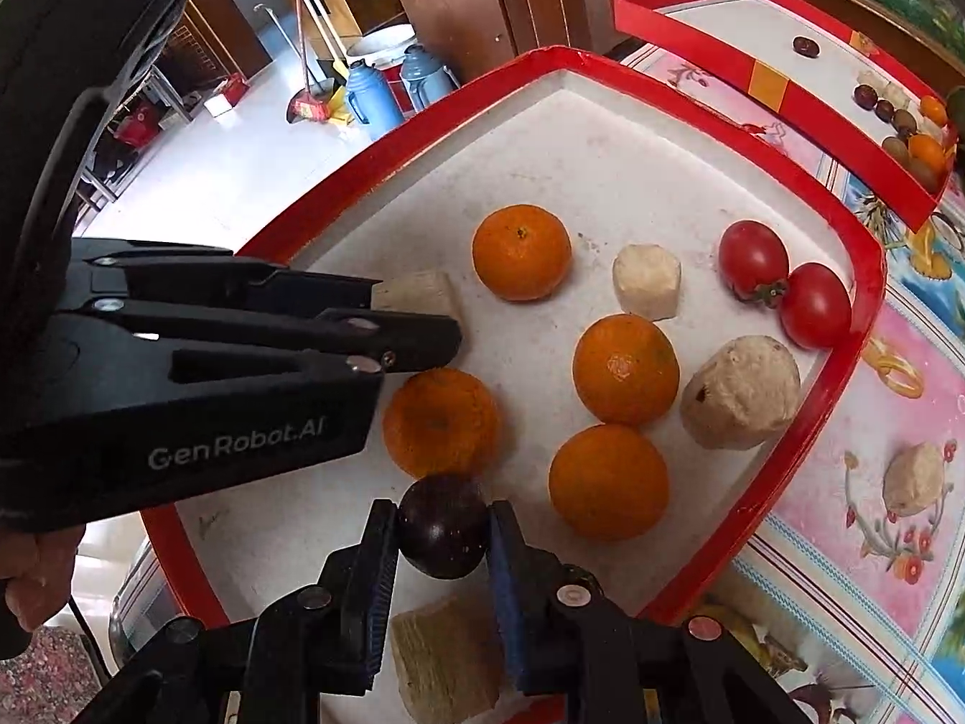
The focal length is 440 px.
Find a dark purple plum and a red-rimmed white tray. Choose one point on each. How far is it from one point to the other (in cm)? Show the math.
Dark purple plum: at (444, 527), depth ≈ 11.0 cm
Red-rimmed white tray: at (807, 380), depth ≈ 12.4 cm
Gap across the image ≈ 14.3 cm
Depth gap = 12.4 − 11.0 = 1.4 cm
Total distance = √(gap across the image² + depth gap²) = √(14.3² + 1.4²) = 14.4 cm
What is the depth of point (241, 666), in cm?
6.3
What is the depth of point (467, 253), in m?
0.178
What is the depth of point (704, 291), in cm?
14.7
